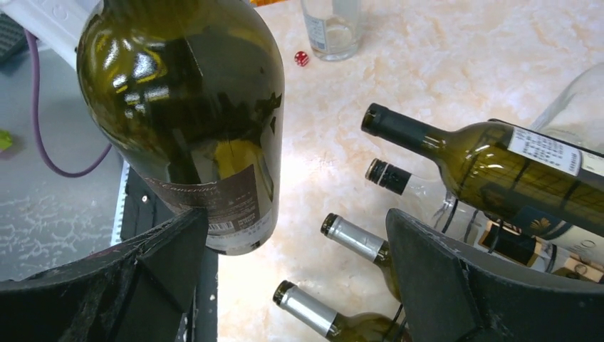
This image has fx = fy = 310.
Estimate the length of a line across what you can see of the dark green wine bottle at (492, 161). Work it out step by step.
True size ≈ 7.1 cm
Edge pixels: (475, 207), (507, 125)
Size in the image = √((507 - 475)² + (207 - 125)²) = 88 px
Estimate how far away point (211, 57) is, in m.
0.10
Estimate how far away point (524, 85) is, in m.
0.44
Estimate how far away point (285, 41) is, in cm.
55.7
